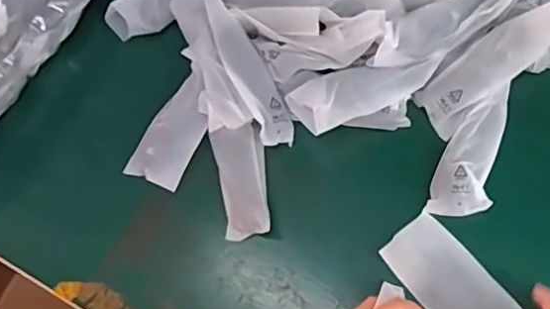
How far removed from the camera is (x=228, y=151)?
1.833ft

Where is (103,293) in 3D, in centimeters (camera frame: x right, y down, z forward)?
(-15.5, 12.8, 55.3)

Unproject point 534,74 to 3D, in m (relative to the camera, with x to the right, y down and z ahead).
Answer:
(0.256, -0.079, 0.547)

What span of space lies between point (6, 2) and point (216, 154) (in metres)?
0.216

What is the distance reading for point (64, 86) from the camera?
0.664 metres

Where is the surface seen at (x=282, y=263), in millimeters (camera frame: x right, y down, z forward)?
(8, 102, 539)

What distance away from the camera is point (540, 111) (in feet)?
1.764

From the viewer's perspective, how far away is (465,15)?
0.538m

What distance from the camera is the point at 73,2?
0.613 m

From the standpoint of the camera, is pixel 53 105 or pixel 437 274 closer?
pixel 437 274

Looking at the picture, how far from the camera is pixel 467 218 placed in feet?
1.711

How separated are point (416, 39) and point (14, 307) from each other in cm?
71.8

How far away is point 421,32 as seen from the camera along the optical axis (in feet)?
1.742

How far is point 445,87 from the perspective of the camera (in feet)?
1.742

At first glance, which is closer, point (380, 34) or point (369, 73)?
point (380, 34)

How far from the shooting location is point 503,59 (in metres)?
0.509

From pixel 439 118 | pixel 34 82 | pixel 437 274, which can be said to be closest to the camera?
pixel 437 274

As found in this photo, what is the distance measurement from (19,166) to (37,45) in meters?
0.141

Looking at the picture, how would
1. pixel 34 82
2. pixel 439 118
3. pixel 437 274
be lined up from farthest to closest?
pixel 34 82 → pixel 439 118 → pixel 437 274

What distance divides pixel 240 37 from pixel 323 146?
0.431ft

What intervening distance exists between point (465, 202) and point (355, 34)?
17.9 cm

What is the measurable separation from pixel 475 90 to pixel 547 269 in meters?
0.180

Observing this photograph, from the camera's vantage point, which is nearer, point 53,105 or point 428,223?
point 428,223
